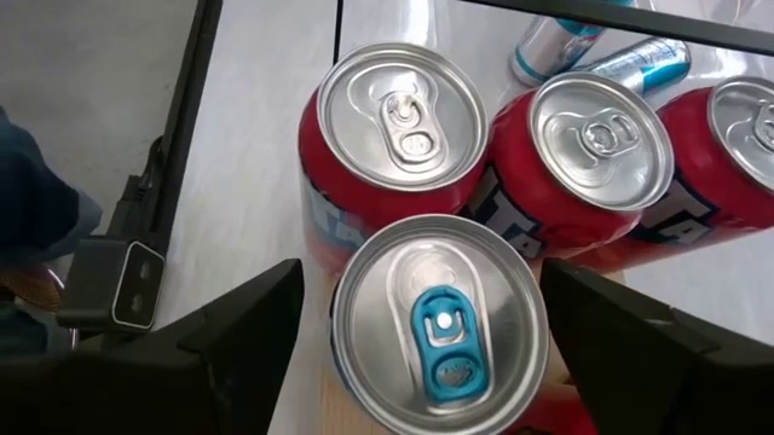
(1) What distance lies between the cylindrical blue-tabbed aluminium can at 438,317 and the tips of the gripper (centimetres)?
Solution: About 1.7 cm
